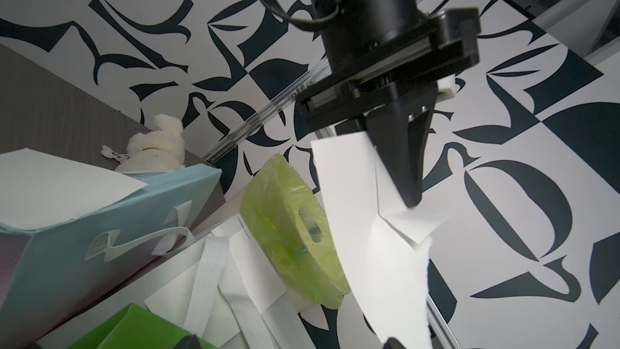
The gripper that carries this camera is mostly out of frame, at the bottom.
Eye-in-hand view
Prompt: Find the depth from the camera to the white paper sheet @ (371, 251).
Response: 0.148 m

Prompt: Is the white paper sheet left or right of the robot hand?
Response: right

